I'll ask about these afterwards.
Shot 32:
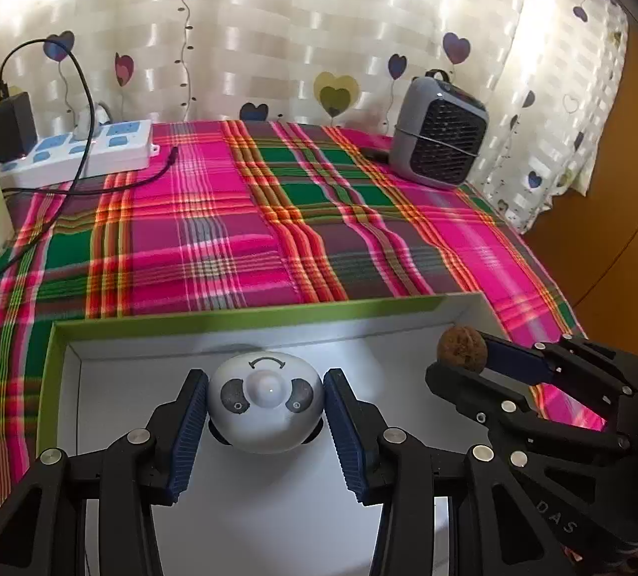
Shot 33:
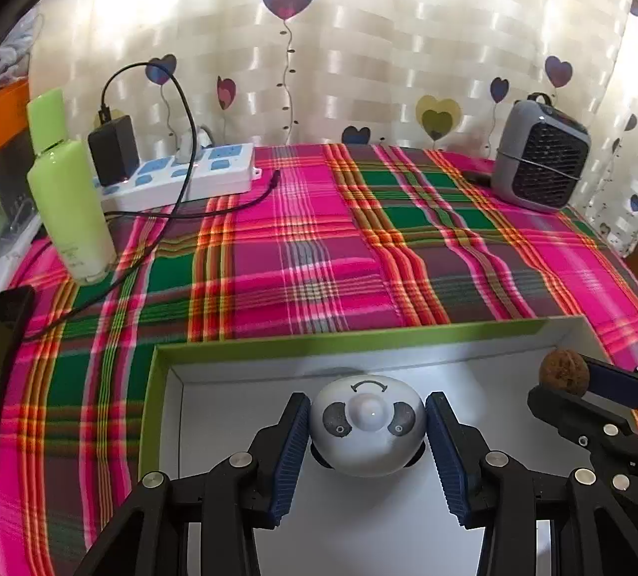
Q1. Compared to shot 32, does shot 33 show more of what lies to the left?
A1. yes

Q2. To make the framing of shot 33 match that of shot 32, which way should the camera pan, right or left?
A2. right

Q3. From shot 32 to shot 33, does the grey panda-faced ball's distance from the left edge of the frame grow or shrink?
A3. grow

